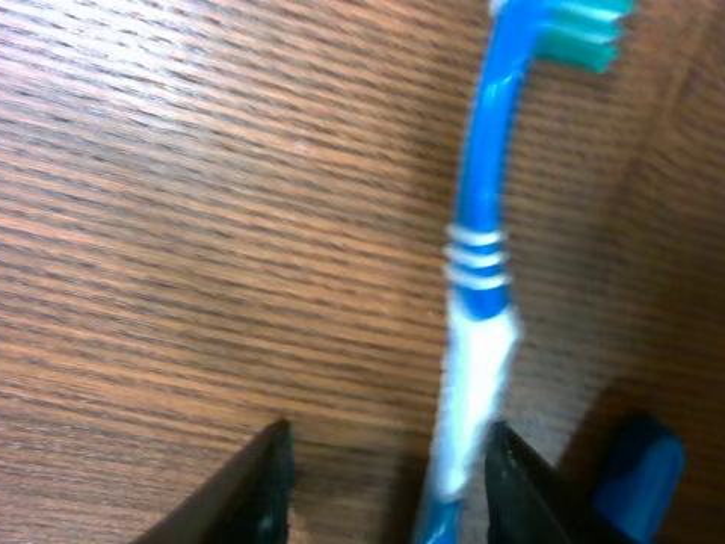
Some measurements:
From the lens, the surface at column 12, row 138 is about 8.3 cm away.
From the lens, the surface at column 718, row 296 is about 9.2 cm away.
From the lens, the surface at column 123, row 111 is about 8.2 cm away.
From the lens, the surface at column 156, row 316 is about 9.2 cm away.
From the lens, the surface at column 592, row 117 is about 8.2 cm away.
